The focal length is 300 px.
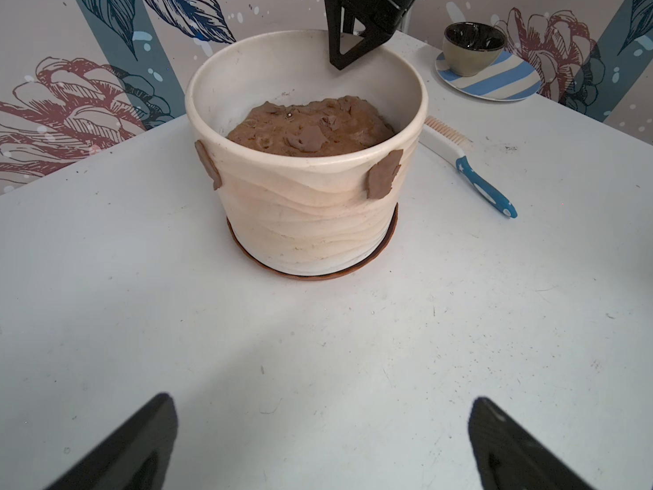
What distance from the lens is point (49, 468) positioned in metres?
0.25

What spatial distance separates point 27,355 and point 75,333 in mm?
42

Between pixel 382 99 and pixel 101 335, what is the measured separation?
1.229 ft

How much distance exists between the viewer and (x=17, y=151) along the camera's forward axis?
1.392 feet

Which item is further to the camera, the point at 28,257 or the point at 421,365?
the point at 28,257

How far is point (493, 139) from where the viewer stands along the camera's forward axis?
0.49 meters

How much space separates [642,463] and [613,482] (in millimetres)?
34

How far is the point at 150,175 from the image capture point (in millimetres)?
433

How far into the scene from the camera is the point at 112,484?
0.226ft

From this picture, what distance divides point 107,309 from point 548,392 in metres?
0.45

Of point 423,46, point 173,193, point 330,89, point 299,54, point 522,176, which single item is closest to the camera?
point 299,54

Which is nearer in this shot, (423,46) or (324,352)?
(324,352)

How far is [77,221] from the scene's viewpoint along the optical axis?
1.261 feet

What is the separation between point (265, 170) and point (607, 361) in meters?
0.38

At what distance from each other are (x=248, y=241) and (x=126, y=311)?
0.15m

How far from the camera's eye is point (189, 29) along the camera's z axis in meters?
0.50

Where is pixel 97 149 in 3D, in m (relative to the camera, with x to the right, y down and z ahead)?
(-0.379, -0.148, 0.487)

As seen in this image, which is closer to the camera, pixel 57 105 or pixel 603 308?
pixel 603 308

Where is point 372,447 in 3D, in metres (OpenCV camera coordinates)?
(0.039, 0.163, 0.260)

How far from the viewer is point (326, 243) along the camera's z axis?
267mm

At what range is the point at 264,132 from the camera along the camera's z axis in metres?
0.32

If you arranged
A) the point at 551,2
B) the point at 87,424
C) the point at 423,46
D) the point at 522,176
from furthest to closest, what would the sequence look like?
1. the point at 423,46
2. the point at 551,2
3. the point at 522,176
4. the point at 87,424

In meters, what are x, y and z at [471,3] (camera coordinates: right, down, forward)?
(0.314, -0.491, 0.639)
